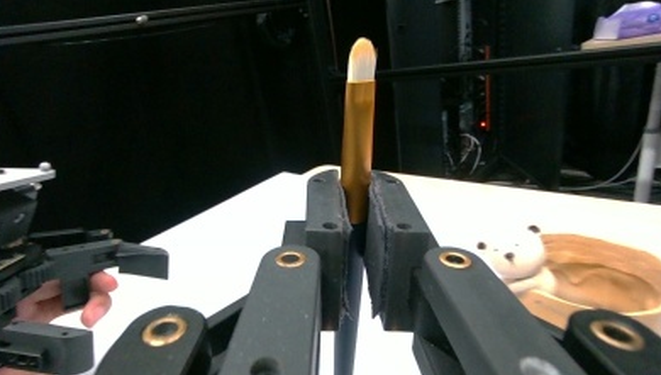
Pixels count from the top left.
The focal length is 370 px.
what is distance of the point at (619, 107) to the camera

154.6 cm from the camera.

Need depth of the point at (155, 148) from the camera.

I'd estimate 114.7 cm.

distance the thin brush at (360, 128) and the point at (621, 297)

It's about 21.8 cm.

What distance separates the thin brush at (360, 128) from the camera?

That's 9.6 cm.

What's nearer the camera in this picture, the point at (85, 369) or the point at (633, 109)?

That's the point at (85, 369).

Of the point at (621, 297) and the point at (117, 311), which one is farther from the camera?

The point at (117, 311) is further.

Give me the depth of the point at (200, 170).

127.8 cm, roughly.

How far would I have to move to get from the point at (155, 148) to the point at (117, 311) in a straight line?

Around 88.2 cm, point to point.

